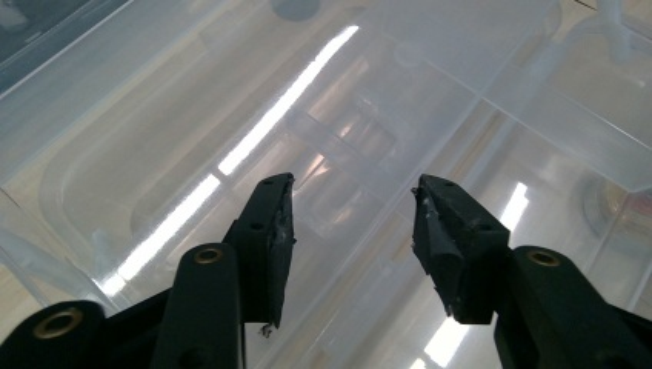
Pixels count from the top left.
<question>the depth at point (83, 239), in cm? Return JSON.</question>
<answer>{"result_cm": 25.8}</answer>
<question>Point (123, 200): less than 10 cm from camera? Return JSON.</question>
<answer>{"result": false}</answer>
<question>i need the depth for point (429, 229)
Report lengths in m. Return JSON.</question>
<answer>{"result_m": 0.089}</answer>
